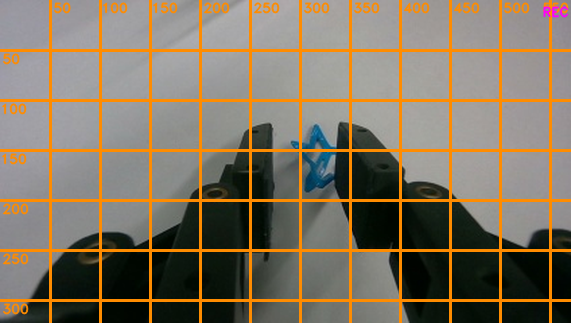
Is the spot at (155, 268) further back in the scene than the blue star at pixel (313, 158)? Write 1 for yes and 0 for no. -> 0
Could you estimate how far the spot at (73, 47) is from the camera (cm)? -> roughly 11.7 cm
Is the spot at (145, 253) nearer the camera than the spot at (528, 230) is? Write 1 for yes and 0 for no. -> 1
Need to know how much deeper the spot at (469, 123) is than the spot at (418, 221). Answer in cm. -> roughly 7.7 cm
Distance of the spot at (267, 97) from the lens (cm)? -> roughly 12.6 cm
